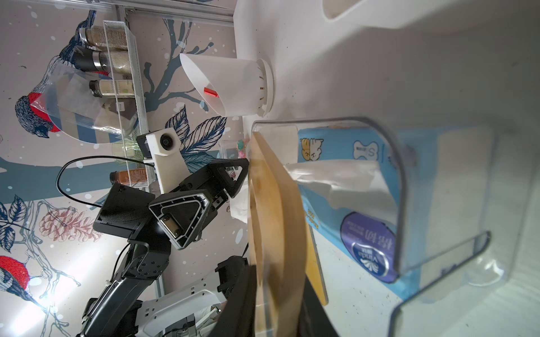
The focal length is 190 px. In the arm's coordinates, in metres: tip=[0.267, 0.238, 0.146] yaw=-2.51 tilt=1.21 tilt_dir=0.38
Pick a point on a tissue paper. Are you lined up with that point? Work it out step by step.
Tissue paper: pixel (364, 233)
Where the gripper would land, going straight down: (381, 241)
Offset right in the image ~ -0.012 m
Offset up in the image ~ -0.001 m
Image right, in the arm's axes = (cos(yaw), sin(yaw)) = (cos(-2.51), sin(-2.51)) = (-0.807, -0.590)
Image up, in the arm's axes = (-sin(yaw), cos(yaw)) = (0.590, -0.807)
Move = offset right * image right + offset up * image up = -0.012 * (-0.807, -0.590) + (-0.001) * (0.590, -0.807) = (0.009, 0.008) m
Target = tip + move = (0.267, 0.238) + (0.009, 0.008) = (0.276, 0.246) m
Length of the move = sqrt(0.009**2 + 0.008**2) = 0.012 m
Lined up (within 0.02 m)? 0.012 < 0.02, so yes
